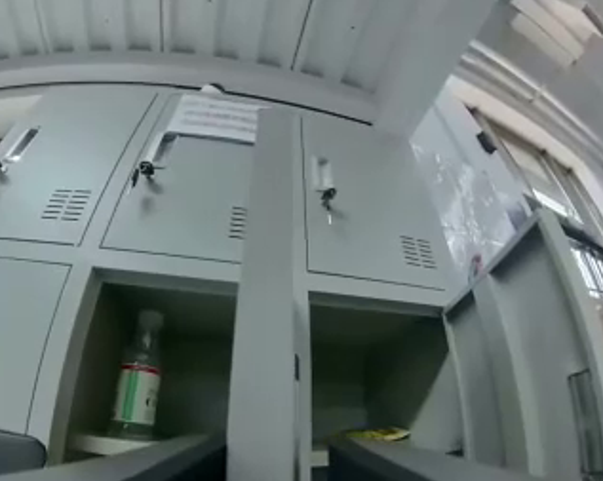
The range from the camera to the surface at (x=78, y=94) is 52.9cm.
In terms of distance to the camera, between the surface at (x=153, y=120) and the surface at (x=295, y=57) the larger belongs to the surface at (x=295, y=57).
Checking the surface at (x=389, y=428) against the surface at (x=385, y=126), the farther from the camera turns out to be the surface at (x=385, y=126).
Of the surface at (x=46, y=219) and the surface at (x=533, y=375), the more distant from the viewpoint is the surface at (x=46, y=219).
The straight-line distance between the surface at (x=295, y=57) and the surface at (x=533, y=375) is 174.6cm.
